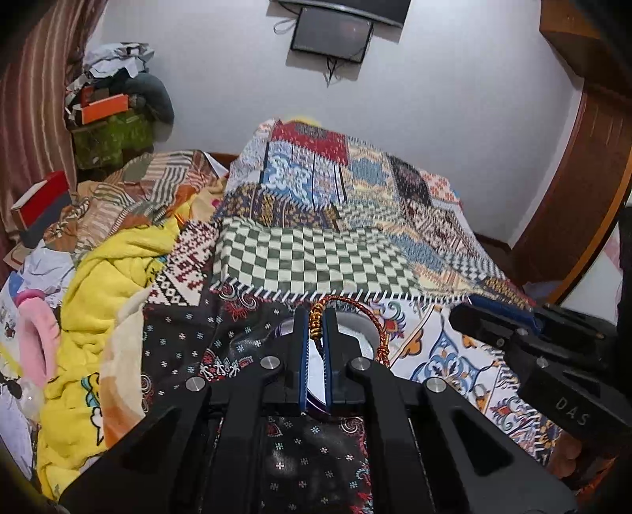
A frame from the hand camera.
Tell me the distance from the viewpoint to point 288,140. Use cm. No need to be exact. About 61 centimetres.
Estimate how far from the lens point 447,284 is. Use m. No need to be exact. About 0.32 metres.
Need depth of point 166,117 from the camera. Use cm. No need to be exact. About 113 centimetres.
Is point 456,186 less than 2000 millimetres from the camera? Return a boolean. True
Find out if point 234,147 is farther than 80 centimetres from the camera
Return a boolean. True
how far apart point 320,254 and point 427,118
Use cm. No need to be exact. About 144 centimetres.
